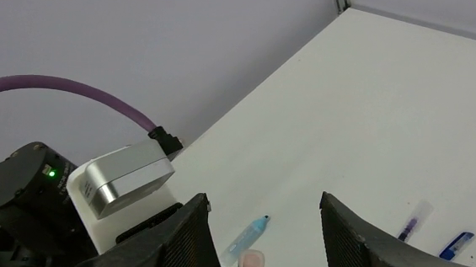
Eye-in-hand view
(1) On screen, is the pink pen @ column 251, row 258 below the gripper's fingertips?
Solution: Yes.
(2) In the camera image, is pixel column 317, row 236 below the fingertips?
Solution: Yes.
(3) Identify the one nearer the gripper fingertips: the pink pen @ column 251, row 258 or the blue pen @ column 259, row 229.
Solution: The pink pen.
